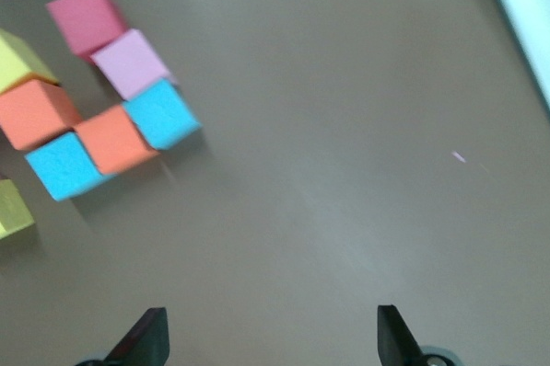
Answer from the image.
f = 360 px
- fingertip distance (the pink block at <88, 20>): 0.402 metres.
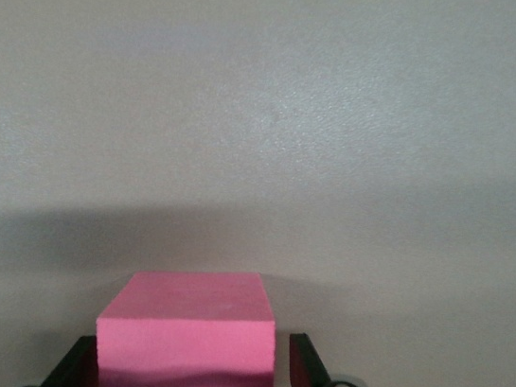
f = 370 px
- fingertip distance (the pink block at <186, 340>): 0.054 metres.
